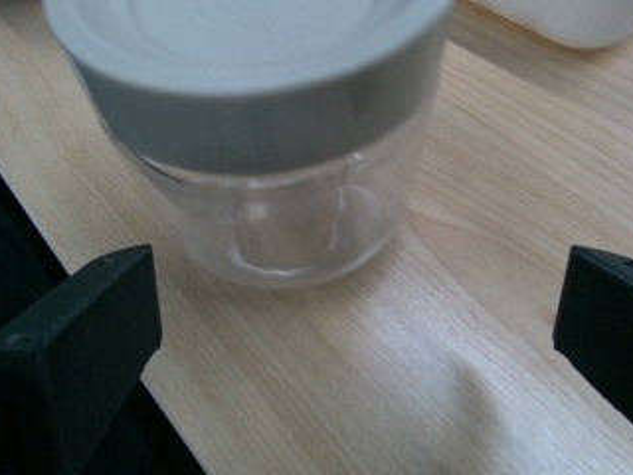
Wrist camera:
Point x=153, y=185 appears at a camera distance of 165 mm.
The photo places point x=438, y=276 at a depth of 141 mm.
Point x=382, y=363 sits 127 mm from the camera.
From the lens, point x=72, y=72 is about 204 mm away.
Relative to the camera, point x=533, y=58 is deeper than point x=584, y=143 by 27 mm.
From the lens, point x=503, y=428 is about 116 mm away.
